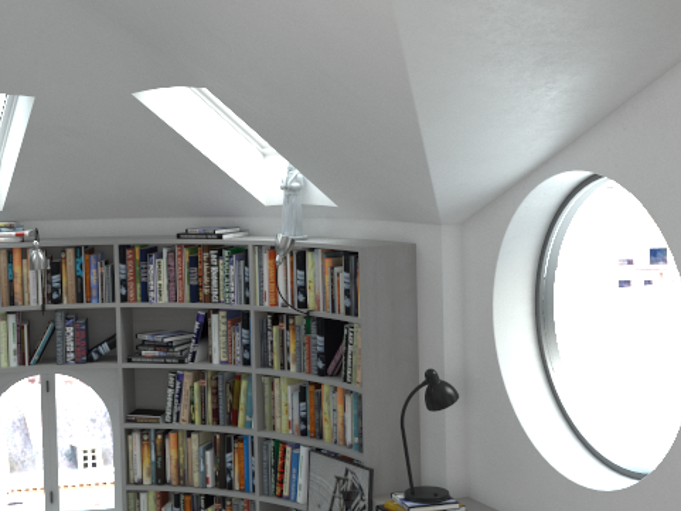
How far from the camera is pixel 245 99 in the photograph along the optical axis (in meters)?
6.25

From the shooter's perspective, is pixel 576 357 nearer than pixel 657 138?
No

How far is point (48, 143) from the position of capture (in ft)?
23.8

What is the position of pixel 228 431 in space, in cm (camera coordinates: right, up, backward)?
(-68, -107, -766)

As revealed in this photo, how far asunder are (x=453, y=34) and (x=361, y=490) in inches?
126

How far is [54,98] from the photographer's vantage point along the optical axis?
686 cm

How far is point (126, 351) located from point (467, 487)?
2.39 metres

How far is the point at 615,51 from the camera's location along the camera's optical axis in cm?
491

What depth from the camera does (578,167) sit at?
581 centimetres

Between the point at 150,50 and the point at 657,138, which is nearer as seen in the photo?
the point at 657,138

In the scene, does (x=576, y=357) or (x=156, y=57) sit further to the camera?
(x=576, y=357)

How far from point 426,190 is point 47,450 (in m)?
3.54

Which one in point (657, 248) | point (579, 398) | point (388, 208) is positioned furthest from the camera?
point (657, 248)

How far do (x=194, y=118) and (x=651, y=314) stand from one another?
18.1 meters

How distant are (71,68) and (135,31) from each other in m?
0.70

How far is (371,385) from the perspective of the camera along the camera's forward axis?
6864mm

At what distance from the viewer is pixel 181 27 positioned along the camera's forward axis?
5607 mm

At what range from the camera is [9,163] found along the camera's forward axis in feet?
24.8

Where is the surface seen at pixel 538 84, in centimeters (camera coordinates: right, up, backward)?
(80, 69, -507)

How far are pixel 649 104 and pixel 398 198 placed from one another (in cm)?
165

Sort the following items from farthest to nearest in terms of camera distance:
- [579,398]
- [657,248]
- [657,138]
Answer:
1. [657,248]
2. [579,398]
3. [657,138]

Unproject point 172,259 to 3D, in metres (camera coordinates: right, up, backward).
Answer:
(-1.04, -0.03, -7.71)

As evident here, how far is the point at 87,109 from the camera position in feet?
22.8
